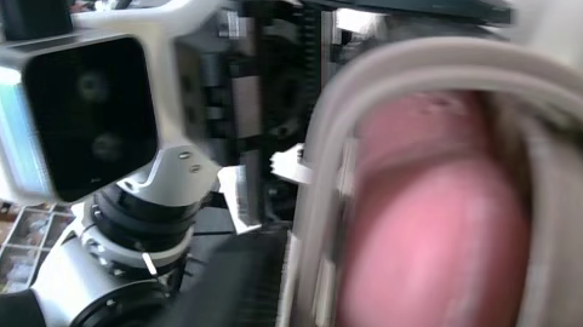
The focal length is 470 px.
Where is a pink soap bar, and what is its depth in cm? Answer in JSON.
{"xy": [434, 275], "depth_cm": 5.9}
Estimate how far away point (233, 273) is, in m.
0.073
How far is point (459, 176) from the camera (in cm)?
6.2
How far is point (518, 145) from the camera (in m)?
0.065
